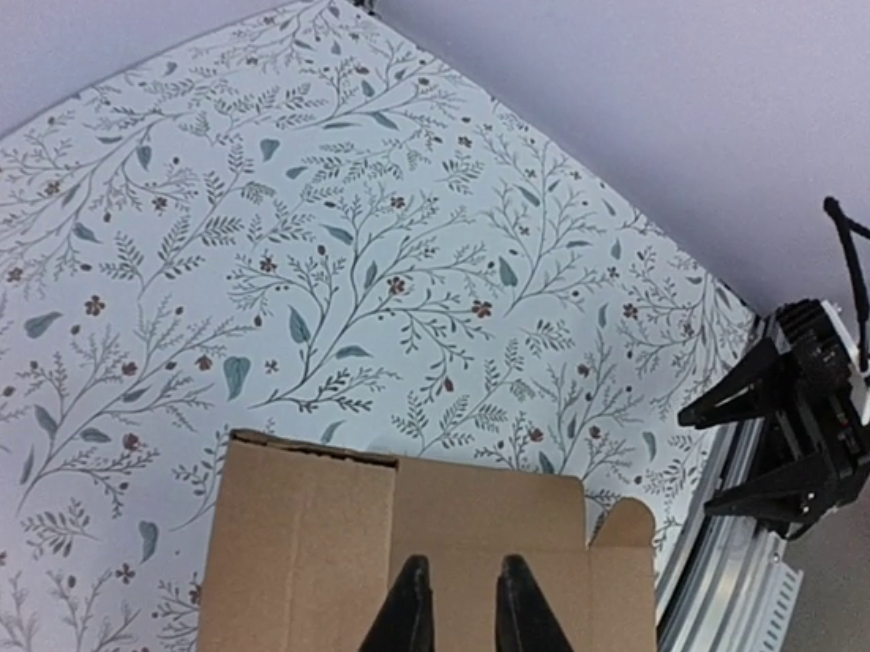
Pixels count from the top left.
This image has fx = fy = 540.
Is the flower-patterned table cover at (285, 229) within a radius of 0.2 metres around the gripper fingertips? Reply YES or NO. NO
Tell me how far the end effector's fingertips are from the box at (316, 526). Tell me briefly. My estimate: 0.089 metres.
